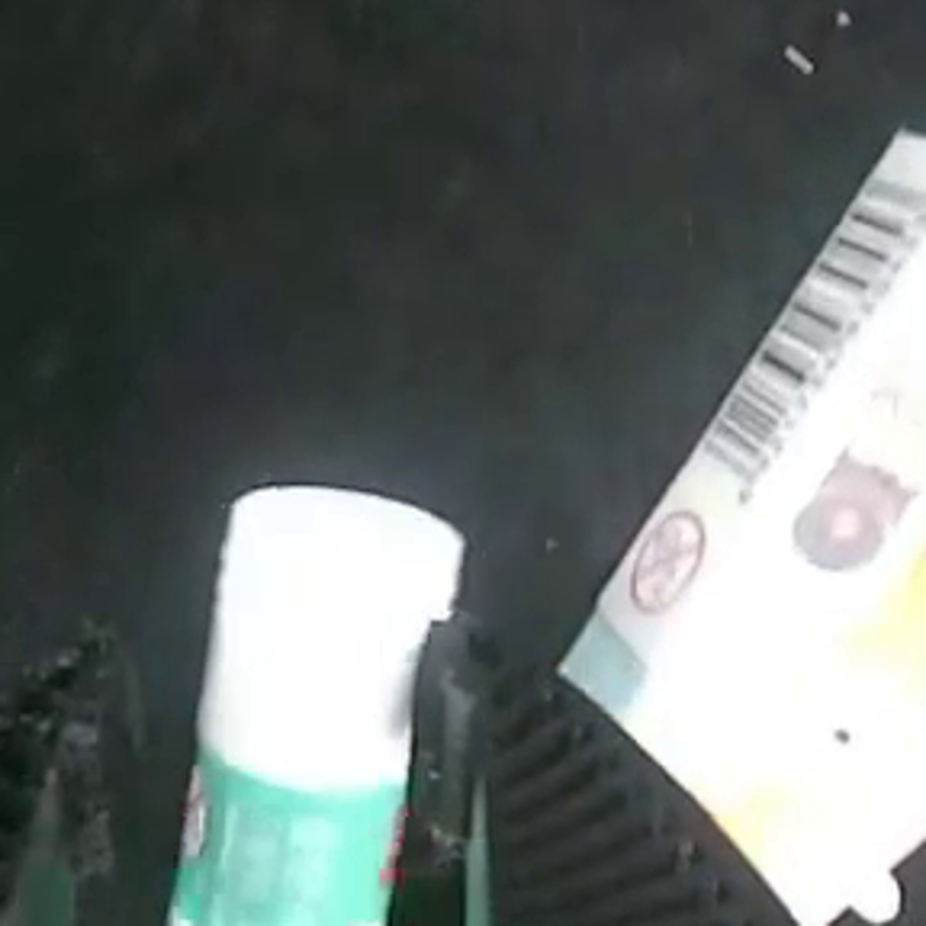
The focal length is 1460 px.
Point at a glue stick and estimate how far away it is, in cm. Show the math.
Location: (335, 580)
Opposite edges: (179, 875), (385, 909)
Size in the image = √((385 − 179)² + (909 − 875)²) = 209 px
Actual size ≈ 1.9 cm
Distance = focal length × actual size / size in the image = 1460 × 1.9 / 209 = 13.3 cm
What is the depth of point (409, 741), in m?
0.13
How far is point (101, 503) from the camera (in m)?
0.14
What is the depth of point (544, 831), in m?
0.11
